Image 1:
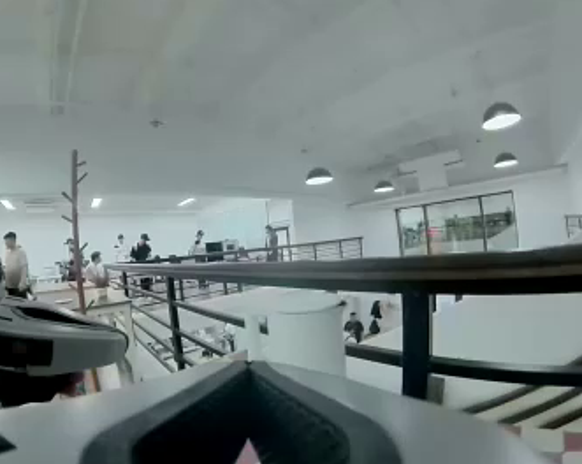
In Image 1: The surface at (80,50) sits 2.21 m from the camera.
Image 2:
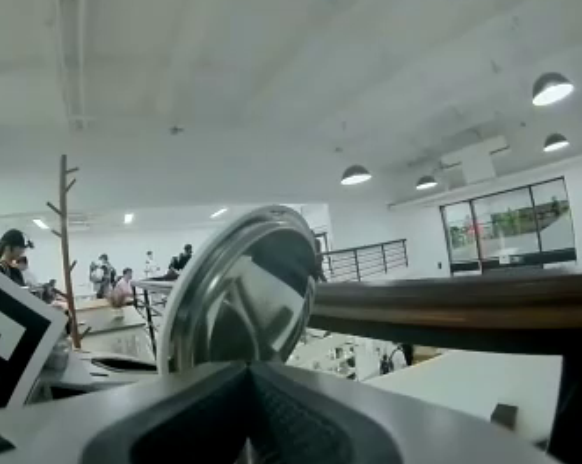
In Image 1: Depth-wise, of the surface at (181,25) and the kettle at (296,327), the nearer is the kettle at (296,327).
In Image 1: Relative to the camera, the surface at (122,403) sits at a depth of 0.06 m.
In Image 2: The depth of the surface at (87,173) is 3.39 m.
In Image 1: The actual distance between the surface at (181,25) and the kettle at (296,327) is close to 3.48 m.
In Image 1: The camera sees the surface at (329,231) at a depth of 6.11 m.
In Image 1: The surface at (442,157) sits 5.42 m from the camera.
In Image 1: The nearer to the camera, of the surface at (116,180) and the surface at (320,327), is the surface at (320,327).
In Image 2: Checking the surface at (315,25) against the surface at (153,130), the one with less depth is the surface at (315,25).
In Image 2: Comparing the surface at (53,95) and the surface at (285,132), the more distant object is the surface at (285,132).
